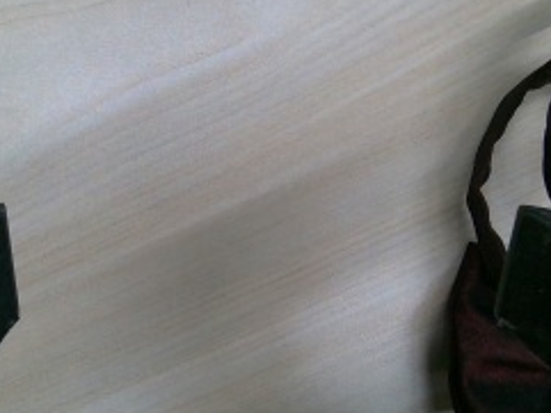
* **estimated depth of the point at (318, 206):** 0.16 m
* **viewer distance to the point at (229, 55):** 0.15 m
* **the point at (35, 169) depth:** 0.15 m
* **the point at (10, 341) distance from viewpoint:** 0.14 m
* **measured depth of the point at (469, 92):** 0.16 m
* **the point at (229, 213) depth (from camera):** 0.15 m
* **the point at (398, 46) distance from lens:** 0.16 m
